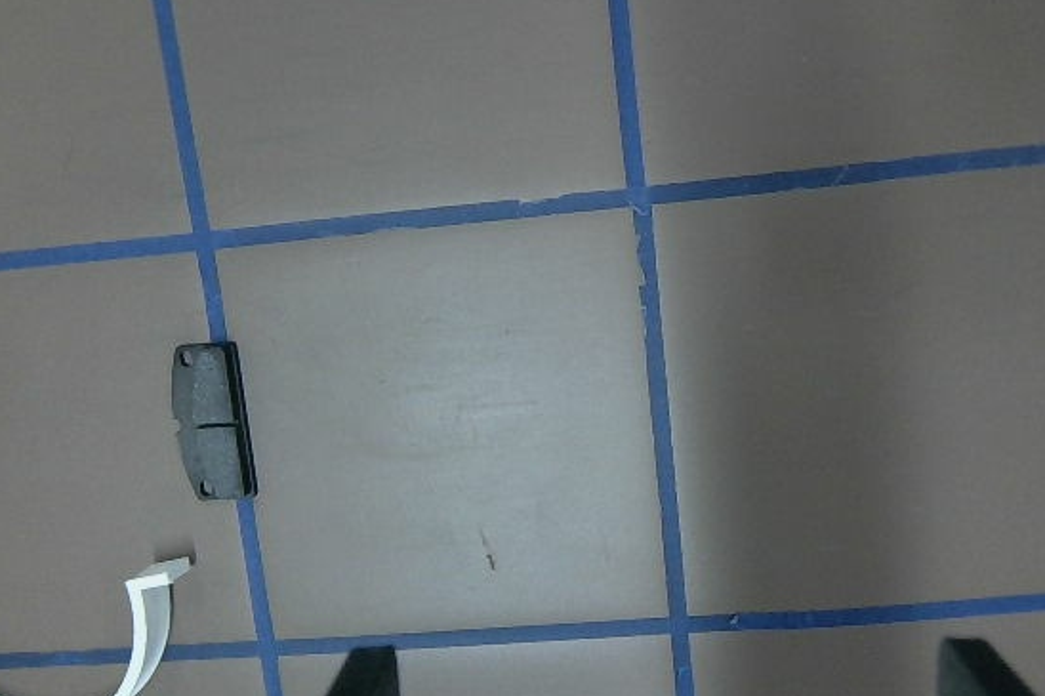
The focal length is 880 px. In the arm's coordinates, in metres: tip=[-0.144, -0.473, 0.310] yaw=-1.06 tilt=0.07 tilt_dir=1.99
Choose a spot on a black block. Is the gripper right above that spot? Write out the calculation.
Black block: pixel (214, 422)
Where the gripper would land: (665, 386)
Gap right in the image ≈ -0.248 m
Gap up in the image ≈ -0.018 m
Image right, in the arm's axes = (cos(yaw), sin(yaw)) = (cos(-1.06), sin(-1.06)) = (0.489, -0.872)
Image up, in the arm's axes = (-sin(yaw), cos(yaw)) = (0.872, 0.489)
Move = gap right × image right + gap up × image up = -0.248 × (0.489, -0.872) + (-0.018) × (0.872, 0.489) = (-0.137, 0.207) m
Target = tip + move = (-0.144, -0.473) + (-0.137, 0.207) = (-0.281, -0.266) m
Distance to move = √((-0.137)² + 0.207²) = 0.248 m
Lined up (within 0.02 m)? 0.248 ≥ 0.02, so no
